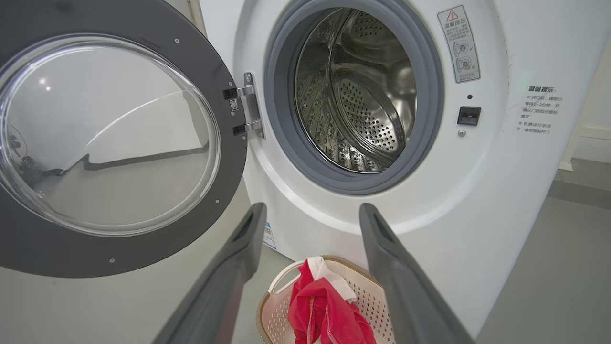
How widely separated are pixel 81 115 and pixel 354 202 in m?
0.467

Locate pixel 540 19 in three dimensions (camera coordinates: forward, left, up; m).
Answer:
(0.189, -0.206, 0.151)

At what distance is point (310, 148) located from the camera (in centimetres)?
53.6

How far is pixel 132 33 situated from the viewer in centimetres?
34.2

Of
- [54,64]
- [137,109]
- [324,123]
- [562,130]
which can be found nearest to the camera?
[562,130]

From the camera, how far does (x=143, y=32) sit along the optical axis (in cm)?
34.9

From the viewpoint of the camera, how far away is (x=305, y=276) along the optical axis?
477 mm

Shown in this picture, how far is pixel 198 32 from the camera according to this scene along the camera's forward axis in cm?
39.4

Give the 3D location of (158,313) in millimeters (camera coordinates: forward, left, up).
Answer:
(588, 371, -306)

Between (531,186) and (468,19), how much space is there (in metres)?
0.189

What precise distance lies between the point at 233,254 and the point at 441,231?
1.135 ft

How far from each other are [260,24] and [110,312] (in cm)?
77.7

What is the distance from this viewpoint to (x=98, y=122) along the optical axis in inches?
14.23

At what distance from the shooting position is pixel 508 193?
265 millimetres

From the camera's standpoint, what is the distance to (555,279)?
559mm

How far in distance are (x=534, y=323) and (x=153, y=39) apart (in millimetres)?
907

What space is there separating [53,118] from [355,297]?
0.583 m

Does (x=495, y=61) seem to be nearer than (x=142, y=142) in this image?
Yes

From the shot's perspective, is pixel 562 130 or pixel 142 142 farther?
pixel 142 142

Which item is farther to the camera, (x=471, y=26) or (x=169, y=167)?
(x=169, y=167)

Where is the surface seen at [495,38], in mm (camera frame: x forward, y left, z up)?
(222, -190, 153)

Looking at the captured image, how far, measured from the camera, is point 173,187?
45.0cm

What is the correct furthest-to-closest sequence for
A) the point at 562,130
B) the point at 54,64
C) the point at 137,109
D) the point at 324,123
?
the point at 324,123
the point at 137,109
the point at 54,64
the point at 562,130
